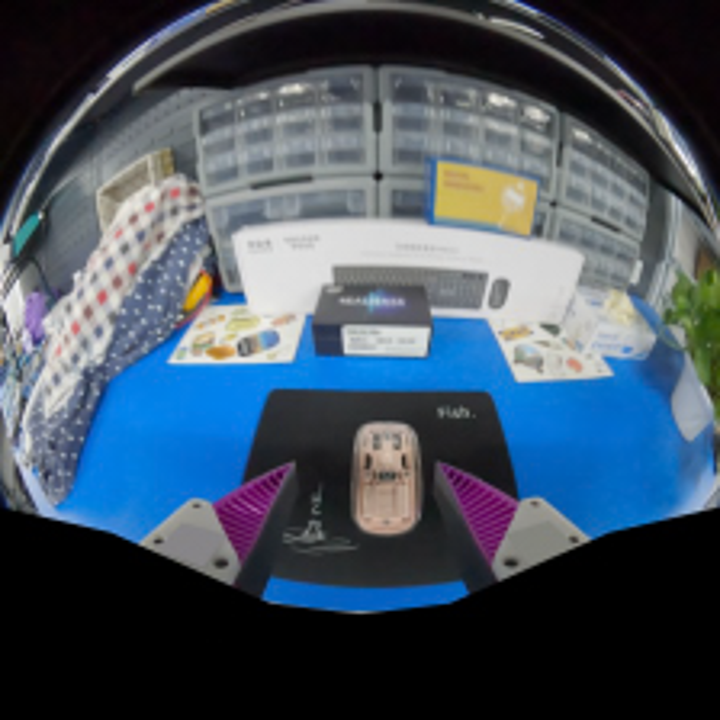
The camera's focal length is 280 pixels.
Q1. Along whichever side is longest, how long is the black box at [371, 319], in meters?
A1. 0.140

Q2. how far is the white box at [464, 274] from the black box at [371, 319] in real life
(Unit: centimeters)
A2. 15.8

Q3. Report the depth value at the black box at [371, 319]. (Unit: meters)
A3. 0.335

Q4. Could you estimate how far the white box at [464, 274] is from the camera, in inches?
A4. 14.6

